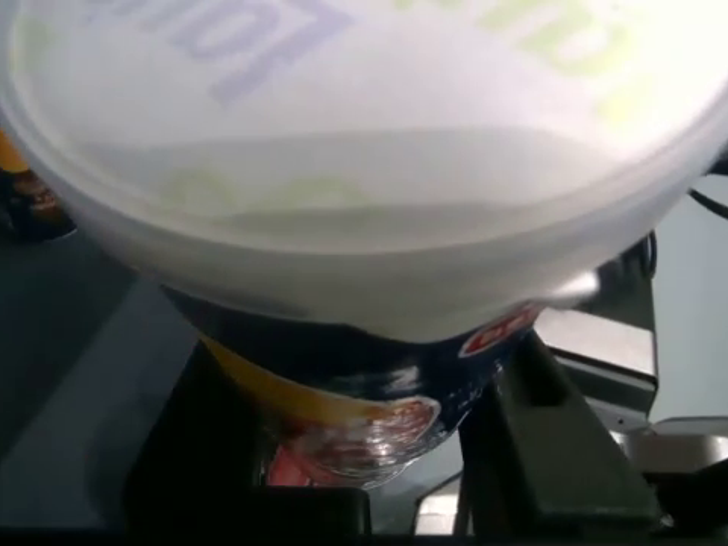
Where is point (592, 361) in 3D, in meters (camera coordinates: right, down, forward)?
(0.211, 0.083, 0.488)

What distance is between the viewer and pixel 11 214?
311 millimetres

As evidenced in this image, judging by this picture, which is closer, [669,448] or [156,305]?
[156,305]

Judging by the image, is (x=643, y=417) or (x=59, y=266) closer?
(x=59, y=266)

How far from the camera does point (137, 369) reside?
296mm

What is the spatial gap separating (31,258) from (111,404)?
14.1cm

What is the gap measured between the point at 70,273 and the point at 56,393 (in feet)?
0.306

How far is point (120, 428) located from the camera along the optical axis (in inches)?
10.73

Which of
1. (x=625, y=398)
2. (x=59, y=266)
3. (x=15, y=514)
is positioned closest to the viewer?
(x=15, y=514)

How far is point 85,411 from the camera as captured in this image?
0.907ft

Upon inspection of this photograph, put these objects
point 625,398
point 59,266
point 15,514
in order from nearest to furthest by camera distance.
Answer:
point 15,514 → point 59,266 → point 625,398

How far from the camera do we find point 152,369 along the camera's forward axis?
29.7cm

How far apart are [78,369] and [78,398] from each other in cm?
2.0

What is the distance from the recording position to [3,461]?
255 millimetres

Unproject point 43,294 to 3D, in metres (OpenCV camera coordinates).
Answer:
(-0.220, 0.015, 0.324)

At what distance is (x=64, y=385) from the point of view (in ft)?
0.934

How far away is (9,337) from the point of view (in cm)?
30.2

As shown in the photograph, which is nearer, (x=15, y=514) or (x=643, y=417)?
(x=15, y=514)

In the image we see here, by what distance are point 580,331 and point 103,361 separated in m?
0.420

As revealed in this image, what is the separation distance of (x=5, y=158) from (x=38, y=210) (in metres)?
0.044

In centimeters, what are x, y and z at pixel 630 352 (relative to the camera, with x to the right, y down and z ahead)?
(24.8, 7.5, 49.4)

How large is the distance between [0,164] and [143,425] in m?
0.178

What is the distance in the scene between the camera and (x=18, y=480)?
0.250 metres
